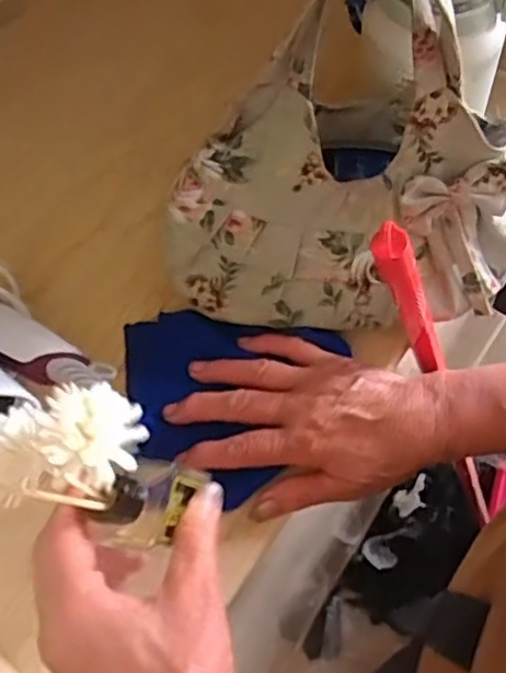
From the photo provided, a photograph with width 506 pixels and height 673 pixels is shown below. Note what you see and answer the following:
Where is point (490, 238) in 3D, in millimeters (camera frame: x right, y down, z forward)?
(164, -68, 459)

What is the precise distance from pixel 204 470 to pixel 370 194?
205mm

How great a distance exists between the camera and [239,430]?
0.464m

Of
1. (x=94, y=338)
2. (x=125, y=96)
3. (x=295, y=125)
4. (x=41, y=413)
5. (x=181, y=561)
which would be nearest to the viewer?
(x=41, y=413)

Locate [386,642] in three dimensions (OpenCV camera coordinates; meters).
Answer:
(0.213, 0.472, 1.139)

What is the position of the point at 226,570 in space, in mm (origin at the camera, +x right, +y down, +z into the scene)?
(-14, 140, 453)

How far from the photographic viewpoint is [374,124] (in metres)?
0.464

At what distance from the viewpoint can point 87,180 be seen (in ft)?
1.849

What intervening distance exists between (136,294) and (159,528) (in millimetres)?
208

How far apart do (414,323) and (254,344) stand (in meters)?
0.113

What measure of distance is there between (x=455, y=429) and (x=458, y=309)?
0.097 m

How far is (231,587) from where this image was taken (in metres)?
0.451

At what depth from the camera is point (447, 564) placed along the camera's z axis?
1.120 m

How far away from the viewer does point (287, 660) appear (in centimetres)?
114.0

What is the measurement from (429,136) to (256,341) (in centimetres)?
18.3

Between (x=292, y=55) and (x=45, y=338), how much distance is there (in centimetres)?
23.8

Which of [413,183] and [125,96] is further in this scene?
[125,96]

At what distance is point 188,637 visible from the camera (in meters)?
0.327

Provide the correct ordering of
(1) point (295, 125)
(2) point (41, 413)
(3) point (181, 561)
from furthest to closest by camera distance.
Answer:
(1) point (295, 125)
(3) point (181, 561)
(2) point (41, 413)

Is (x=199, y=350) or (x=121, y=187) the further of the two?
(x=121, y=187)

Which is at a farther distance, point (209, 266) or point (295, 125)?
point (209, 266)

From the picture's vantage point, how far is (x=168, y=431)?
477 millimetres

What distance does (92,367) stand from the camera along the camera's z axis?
46.7cm
